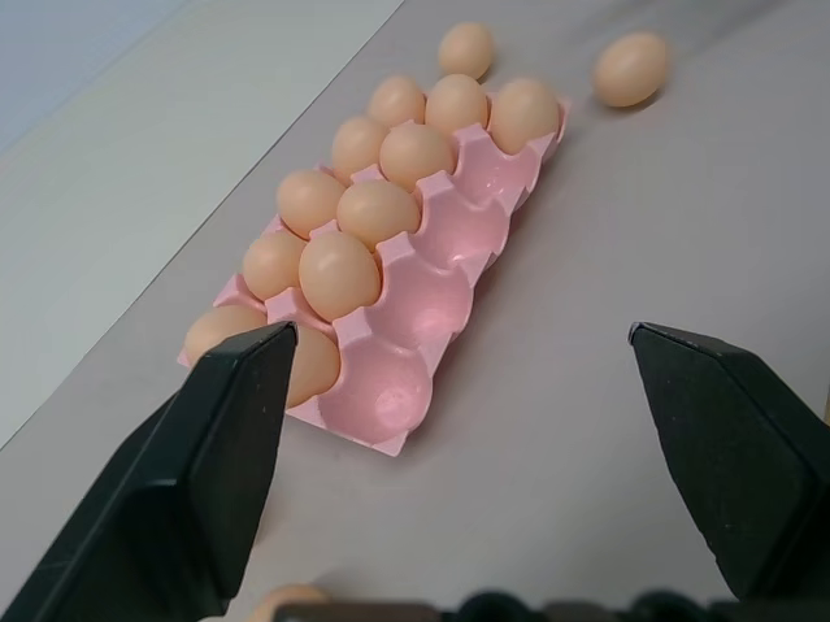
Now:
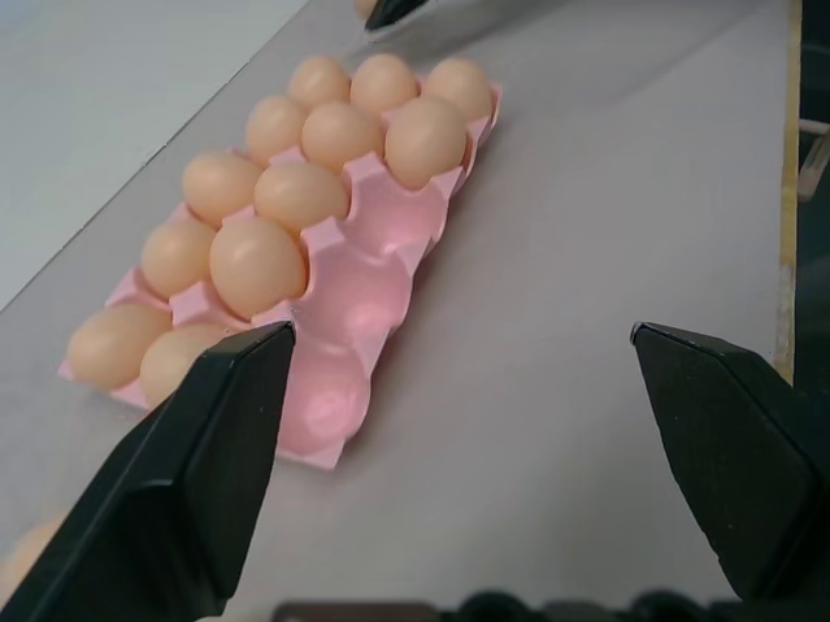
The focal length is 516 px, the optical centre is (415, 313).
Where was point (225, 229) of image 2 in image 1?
[312, 241]
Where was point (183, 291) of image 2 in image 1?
[276, 295]
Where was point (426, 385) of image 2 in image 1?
[484, 386]
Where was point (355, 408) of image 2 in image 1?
[418, 404]
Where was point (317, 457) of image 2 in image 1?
[384, 446]
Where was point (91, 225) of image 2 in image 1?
[201, 232]
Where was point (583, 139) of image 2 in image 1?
[650, 151]
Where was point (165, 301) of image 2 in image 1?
[261, 304]
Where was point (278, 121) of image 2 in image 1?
[360, 141]
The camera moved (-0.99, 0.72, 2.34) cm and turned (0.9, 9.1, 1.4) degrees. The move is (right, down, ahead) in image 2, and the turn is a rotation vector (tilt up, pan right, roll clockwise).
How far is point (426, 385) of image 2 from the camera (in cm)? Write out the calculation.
Match in image 1: (484, 386)
Lens distortion: small
With the camera's turn undone = (484, 386) rotated by (-0.9, -9.1, -1.4) degrees = (404, 393)
Disparity in x = 404 - 426 = -22 px
Pixels from centre = 404 - 415 = -11 px
Depth = (focal length × move right - pixels from centre × move ahead) / disparity = (516 × (-0.99) - (-11) × 2.34) / (-22) = (-510.84 - (-25.74)) / (-22) = -485.1 / (-22) = 22.1 cm
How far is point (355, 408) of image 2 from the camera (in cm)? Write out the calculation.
Match in image 1: (418, 404)
Lens distortion: small
With the camera's turn undone = (418, 404) rotated by (-0.9, -9.1, -1.4) degrees = (338, 414)
Disparity in x = 338 - 355 = -17 px
Pixels from centre = 338 - 415 = -77 px
Depth = (focal length × move right - pixels from centre × move ahead) / disparity = (516 × (-0.99) - (-77) × 2.34) / (-17) = (-510.84 - (-180.18)) / (-17) = -330.66 / (-17) = 19.5 cm
